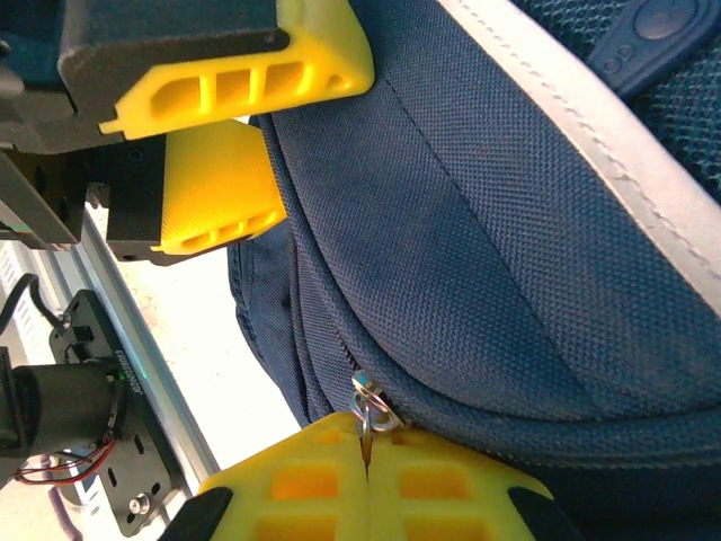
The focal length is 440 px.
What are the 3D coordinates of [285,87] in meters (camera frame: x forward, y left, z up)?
(0.096, 0.017, 0.041)

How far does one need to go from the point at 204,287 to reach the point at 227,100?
250 mm

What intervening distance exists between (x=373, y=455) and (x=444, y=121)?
0.212ft

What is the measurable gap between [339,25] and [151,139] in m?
0.088

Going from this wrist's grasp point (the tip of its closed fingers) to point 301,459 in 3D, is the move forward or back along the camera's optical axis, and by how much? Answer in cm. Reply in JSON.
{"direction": "back", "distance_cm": 2.2}

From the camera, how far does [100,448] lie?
1.086 feet

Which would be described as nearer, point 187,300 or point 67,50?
point 67,50

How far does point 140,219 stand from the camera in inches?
5.56

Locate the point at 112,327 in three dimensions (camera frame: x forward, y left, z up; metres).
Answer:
(0.366, 0.209, -0.044)

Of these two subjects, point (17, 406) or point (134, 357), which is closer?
point (17, 406)

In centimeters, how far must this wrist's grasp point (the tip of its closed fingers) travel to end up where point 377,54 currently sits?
8.9

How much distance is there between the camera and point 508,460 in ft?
0.225

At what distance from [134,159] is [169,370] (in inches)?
8.83

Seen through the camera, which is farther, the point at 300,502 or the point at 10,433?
the point at 10,433

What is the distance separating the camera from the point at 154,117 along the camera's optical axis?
8.5 cm

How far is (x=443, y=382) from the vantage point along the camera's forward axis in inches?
2.84

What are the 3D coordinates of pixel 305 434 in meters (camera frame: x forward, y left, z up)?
(0.080, 0.010, -0.029)

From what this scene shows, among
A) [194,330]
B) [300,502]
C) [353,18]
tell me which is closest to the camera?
[300,502]

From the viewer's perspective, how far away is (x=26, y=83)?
0.223 ft

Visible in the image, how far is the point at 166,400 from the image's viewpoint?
12.68 inches

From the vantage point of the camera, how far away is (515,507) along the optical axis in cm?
5.7

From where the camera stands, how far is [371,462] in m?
0.070

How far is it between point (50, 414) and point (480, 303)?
1.071 feet

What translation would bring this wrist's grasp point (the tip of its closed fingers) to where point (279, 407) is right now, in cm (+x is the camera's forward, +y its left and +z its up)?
(18.2, 5.3, -4.8)

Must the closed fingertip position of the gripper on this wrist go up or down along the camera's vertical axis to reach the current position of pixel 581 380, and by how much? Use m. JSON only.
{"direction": "up", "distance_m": 0.019}

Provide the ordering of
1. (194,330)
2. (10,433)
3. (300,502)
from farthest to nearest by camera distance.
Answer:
1. (194,330)
2. (10,433)
3. (300,502)
